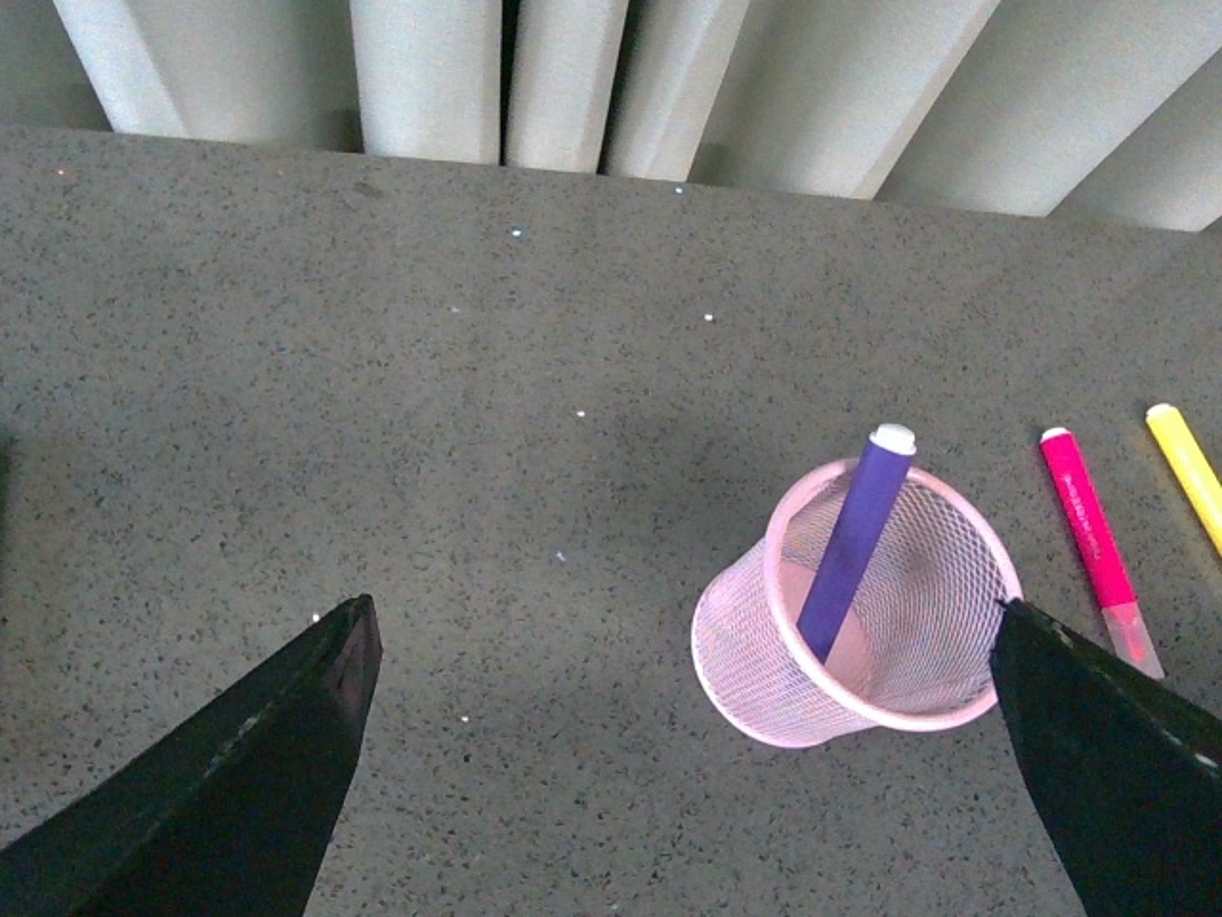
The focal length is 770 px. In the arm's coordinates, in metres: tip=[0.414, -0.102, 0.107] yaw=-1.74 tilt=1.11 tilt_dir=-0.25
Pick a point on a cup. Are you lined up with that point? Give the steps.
Cup: pixel (764, 677)
Spot straight below the gripper: (528, 838)
Gap right in the picture ~ 0.068 m
Gap up in the picture ~ 0.042 m
Picture right, in the arm's axes = (cos(yaw), sin(yaw)) = (cos(-1.74), sin(-1.74)) = (-0.168, -0.986)
Picture up, in the arm's axes = (-sin(yaw), cos(yaw)) = (0.986, -0.168)
Move = gap right * picture right + gap up * picture up = 0.068 * (-0.168, -0.986) + 0.042 * (0.986, -0.168) = (0.030, -0.074) m
New position = tip + move = (0.414, -0.102) + (0.030, -0.074) = (0.444, -0.176) m
Length of the move = sqrt(0.030**2 + (-0.074)**2) = 0.080 m
Lined up (within 0.02 m)? 0.080 >= 0.02, so no
